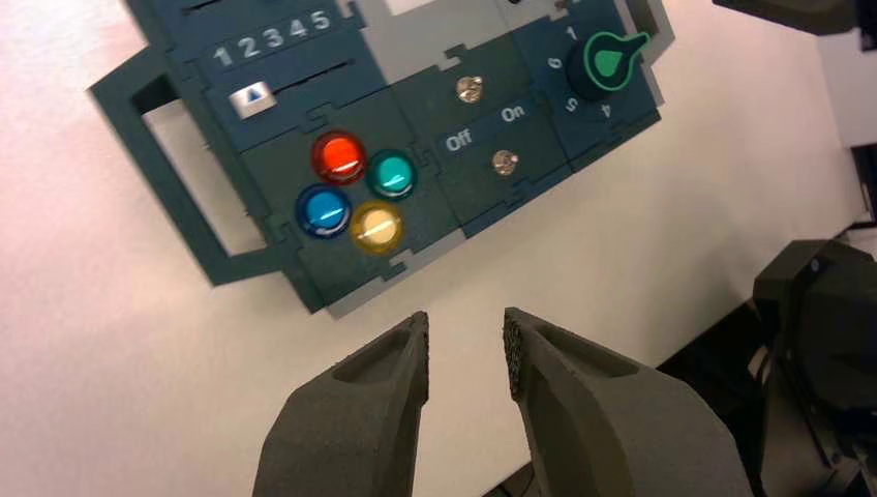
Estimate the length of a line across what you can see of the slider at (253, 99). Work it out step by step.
Physical size ≈ 2.0 cm
Endpoints: (235, 107), (270, 92)
Size in the image = √((270 − 235)² + (107 − 92)²) = 38 px
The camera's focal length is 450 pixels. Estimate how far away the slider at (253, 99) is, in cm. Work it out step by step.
Depth = focal length × physical size ÷ size in the image = 450 × 2.0 ÷ 38 = 23.7 cm
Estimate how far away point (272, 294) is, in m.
0.333
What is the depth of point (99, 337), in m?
0.295
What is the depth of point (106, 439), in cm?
29.6
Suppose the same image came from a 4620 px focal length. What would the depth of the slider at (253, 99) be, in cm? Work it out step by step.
Depth = focal length × physical size ÷ size in the image = 4620 × 2.0 ÷ 38 = 243.2 cm
